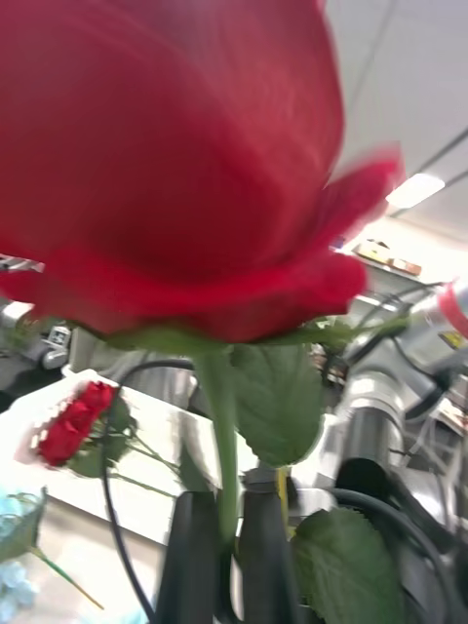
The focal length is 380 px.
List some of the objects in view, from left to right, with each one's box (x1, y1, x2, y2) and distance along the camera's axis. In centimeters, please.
- light blue flower: [10, 580, 38, 608]; 42.8 cm
- light blue flower: [81, 610, 148, 624]; 44.6 cm

